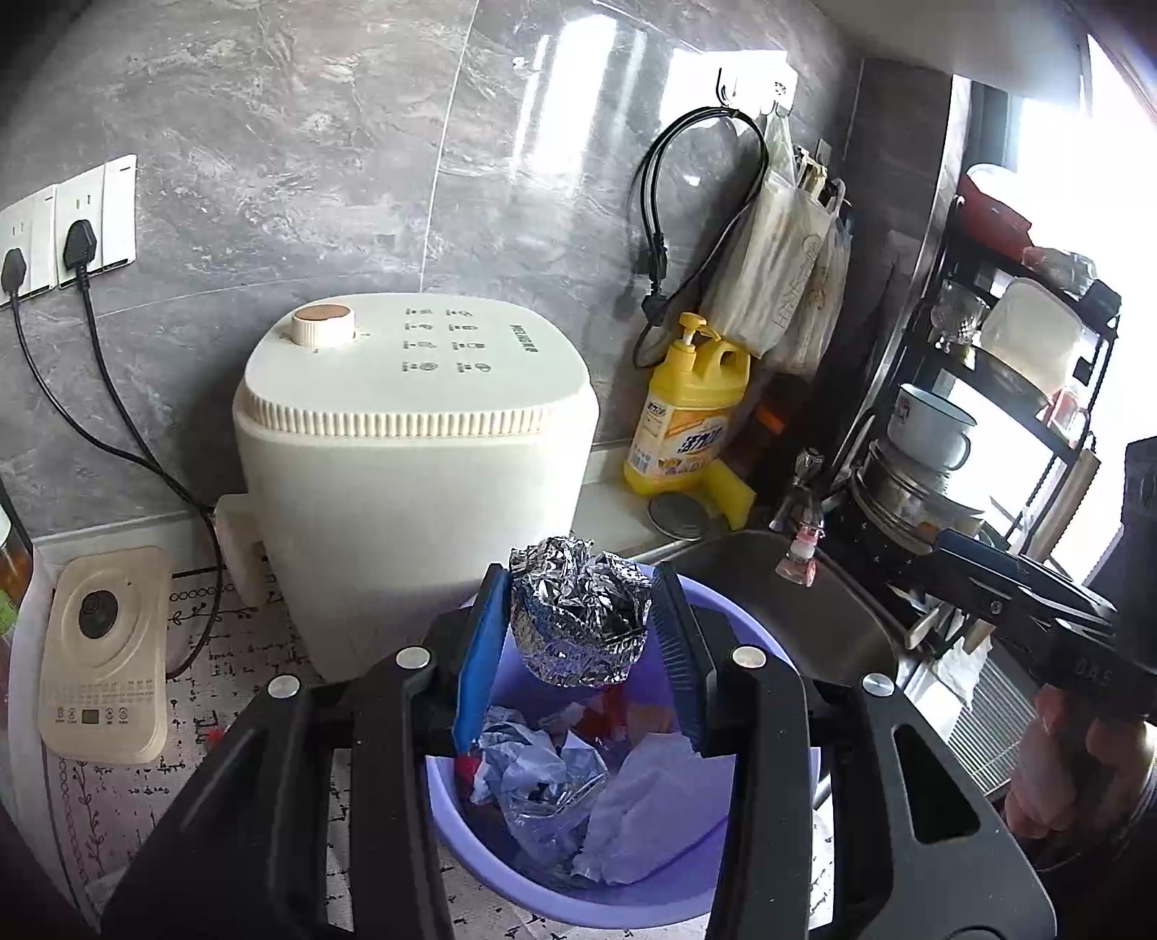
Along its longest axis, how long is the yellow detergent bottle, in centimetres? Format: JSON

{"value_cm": 22.5}

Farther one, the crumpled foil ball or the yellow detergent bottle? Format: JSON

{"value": "yellow detergent bottle"}

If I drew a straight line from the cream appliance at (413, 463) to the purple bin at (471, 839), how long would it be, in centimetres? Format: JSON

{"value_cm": 15.0}

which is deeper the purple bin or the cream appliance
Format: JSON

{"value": "cream appliance"}

